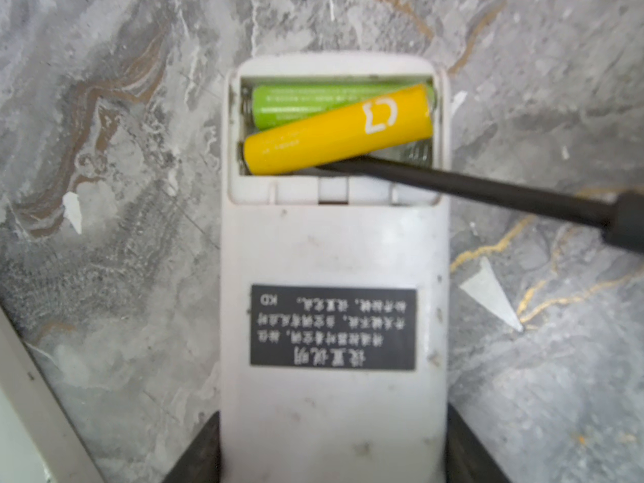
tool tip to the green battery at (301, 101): 0.08 meters
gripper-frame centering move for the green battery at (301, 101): 0.01 meters left and 0.08 meters up
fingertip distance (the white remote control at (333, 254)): 0.05 meters
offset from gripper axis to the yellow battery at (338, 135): 0.00 meters right and 0.07 meters up
